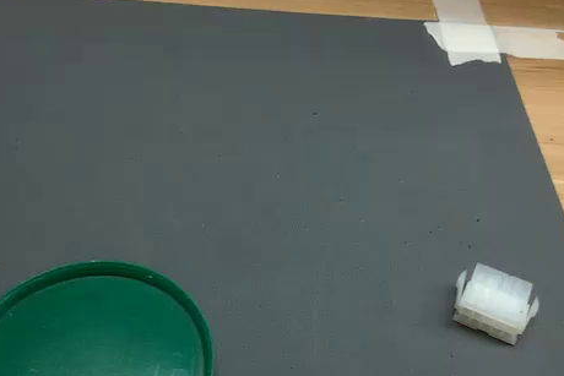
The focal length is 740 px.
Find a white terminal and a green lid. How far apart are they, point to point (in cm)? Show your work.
White terminal: at (494, 303), depth ~ 28.8 cm
Green lid: at (85, 374), depth ~ 26.4 cm
Gap in the image plane ~ 15.4 cm
Depth gap = 28.8 - 26.4 = 2.4 cm
Total distance = sqrt(gap in the image plane**2 + depth gap**2) = sqrt(15.4**2 + 2.4**2) = 15.6 cm
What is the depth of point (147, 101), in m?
0.383
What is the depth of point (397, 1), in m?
0.473
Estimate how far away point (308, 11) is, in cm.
45.7
